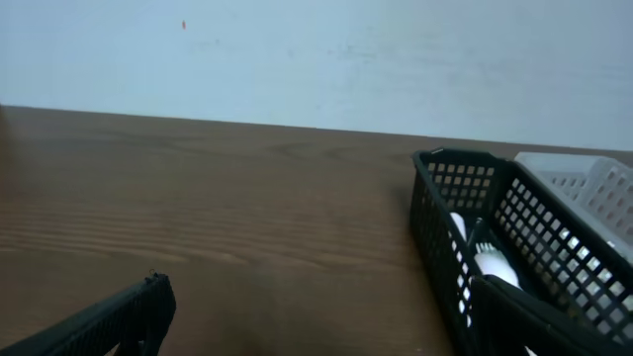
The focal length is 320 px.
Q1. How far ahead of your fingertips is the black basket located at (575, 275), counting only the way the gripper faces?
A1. roughly 13.9 centimeters

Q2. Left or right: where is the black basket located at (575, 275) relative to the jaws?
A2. right

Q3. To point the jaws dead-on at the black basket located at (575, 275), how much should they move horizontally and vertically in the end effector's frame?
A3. 22.1 centimeters right, 12.4 centimeters down

